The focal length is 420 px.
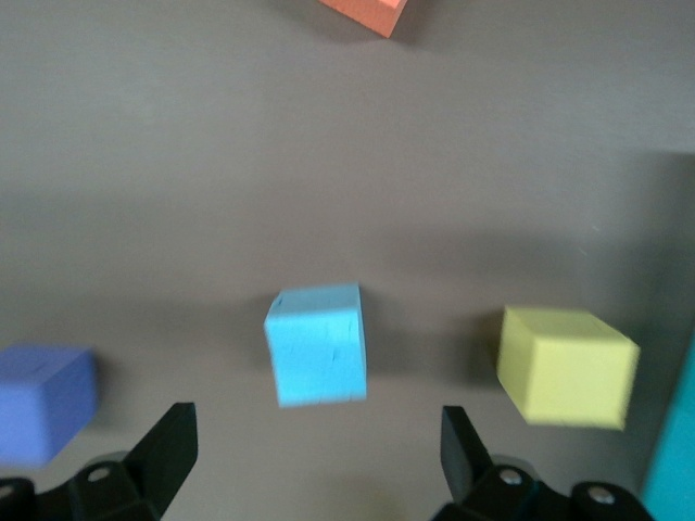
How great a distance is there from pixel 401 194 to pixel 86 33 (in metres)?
0.239

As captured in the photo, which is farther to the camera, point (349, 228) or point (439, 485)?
point (439, 485)

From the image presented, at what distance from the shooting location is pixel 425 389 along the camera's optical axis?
338 mm

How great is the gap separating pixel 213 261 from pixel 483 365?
225mm

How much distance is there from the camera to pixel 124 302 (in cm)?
32.3

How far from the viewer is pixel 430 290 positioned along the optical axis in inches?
12.55

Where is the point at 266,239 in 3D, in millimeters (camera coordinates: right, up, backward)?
(-62, 17, -310)

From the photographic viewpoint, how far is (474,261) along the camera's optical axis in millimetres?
313

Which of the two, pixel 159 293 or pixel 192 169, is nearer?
pixel 192 169

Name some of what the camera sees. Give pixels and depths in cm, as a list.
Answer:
- yellow cube [566, 364]: 26.6 cm

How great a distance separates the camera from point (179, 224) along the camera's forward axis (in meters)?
0.308

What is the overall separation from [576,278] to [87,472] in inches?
12.57

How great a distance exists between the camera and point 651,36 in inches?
10.89

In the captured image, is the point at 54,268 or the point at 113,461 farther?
the point at 54,268

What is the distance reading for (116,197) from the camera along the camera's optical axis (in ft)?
0.998

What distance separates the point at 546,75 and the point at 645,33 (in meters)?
0.068

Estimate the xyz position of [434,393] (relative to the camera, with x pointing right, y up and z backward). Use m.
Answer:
(0.068, -0.106, -0.339)

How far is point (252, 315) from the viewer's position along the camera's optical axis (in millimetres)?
325
